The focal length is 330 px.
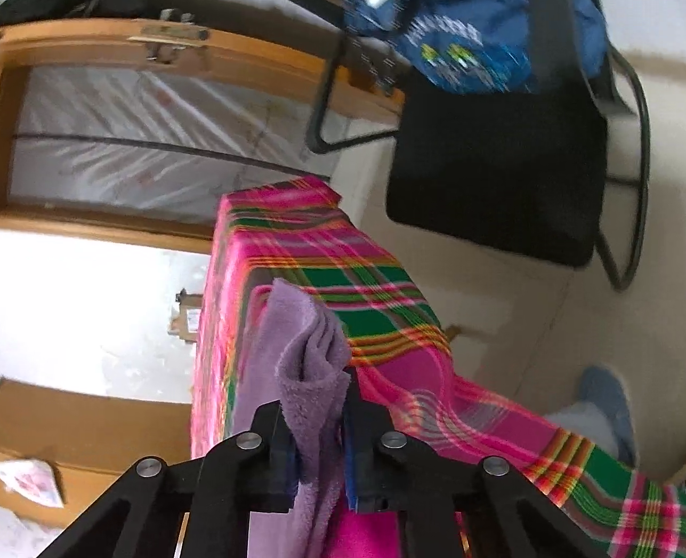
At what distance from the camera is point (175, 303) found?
1.432 metres

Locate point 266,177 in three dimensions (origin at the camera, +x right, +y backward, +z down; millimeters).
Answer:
(-413, -1704, -556)

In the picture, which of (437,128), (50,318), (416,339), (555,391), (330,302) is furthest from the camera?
(50,318)

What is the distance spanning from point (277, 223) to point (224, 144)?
53.82 inches

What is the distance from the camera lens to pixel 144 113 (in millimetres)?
1301

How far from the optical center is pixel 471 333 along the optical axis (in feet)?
3.002

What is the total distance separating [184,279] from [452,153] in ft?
4.501

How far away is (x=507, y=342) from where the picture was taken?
797 mm

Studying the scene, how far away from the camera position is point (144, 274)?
1.363 m

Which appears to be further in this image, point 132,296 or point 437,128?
point 132,296

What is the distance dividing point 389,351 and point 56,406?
6.567 feet

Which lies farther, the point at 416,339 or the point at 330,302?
the point at 330,302

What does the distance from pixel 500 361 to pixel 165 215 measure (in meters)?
1.652

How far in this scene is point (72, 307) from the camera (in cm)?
124.3

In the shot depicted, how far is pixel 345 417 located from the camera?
3.59 inches

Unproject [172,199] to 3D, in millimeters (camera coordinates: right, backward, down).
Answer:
(-890, -1532, -425)

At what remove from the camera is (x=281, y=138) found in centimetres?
165.6

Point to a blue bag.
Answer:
(465, 14)
